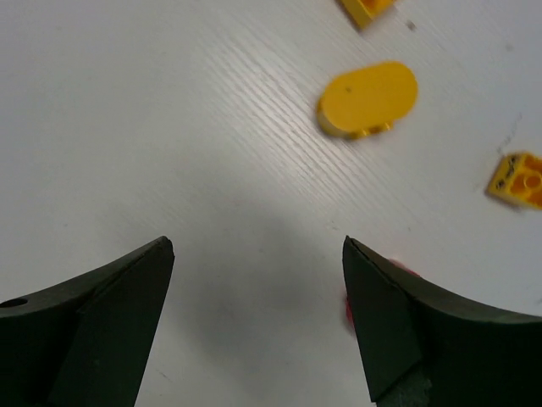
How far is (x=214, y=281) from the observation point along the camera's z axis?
0.26 m

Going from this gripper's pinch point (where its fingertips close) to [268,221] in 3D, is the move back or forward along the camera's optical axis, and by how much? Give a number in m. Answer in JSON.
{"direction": "forward", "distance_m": 0.102}

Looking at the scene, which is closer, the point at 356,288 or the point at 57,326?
the point at 57,326

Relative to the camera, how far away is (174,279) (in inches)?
10.05

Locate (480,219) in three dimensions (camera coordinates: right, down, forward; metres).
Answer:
(0.161, 0.008, 0.253)

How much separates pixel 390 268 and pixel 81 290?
9.1 centimetres

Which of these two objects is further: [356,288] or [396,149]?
[396,149]

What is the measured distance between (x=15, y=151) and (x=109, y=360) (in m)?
0.23

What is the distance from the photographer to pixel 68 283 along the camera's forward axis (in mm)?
93

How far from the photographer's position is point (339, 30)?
0.24 meters

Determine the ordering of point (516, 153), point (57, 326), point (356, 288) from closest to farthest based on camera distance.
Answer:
point (57, 326) → point (356, 288) → point (516, 153)

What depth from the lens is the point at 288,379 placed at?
264 millimetres

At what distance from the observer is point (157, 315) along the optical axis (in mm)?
130

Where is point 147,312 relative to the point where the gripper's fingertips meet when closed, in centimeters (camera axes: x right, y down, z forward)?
(-3.9, 2.1, -2.9)

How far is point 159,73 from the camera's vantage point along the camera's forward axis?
24.0 centimetres

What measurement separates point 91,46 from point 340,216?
22.1 cm

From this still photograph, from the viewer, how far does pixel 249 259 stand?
0.25 meters

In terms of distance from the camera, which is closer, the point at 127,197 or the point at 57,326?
the point at 57,326

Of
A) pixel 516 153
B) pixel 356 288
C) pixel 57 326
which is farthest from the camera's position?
pixel 516 153

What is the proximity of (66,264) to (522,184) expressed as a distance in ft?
1.12

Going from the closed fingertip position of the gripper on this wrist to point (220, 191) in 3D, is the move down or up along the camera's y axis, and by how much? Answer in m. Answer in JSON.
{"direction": "up", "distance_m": 0.029}

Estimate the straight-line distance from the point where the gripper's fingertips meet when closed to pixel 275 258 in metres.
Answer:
0.11

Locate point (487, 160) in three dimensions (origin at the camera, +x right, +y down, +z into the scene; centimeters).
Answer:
(16.3, -3.6, 24.8)

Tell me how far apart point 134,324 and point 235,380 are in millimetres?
185

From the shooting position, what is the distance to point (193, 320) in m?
0.26

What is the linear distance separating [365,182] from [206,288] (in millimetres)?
146

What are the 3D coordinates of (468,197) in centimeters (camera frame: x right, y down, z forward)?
(15.1, -0.9, 25.1)
